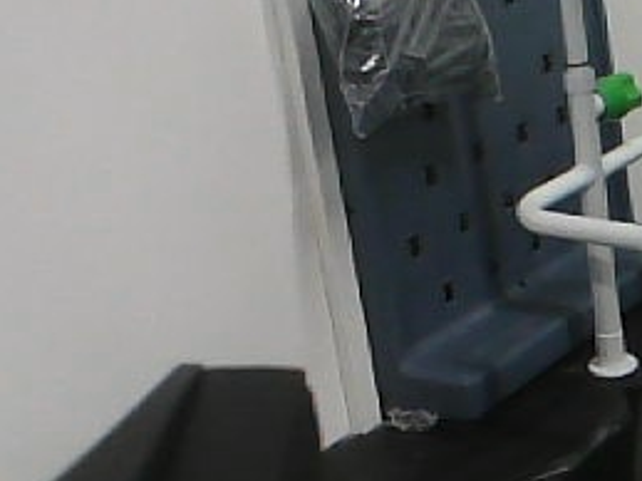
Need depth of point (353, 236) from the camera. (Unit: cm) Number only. 104.9
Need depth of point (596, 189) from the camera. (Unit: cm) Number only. 104.2
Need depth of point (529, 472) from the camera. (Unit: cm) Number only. 96.4
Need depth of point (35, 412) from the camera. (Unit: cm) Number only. 88.1
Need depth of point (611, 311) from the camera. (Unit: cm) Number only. 108.2
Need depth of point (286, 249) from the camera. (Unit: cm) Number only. 102.3
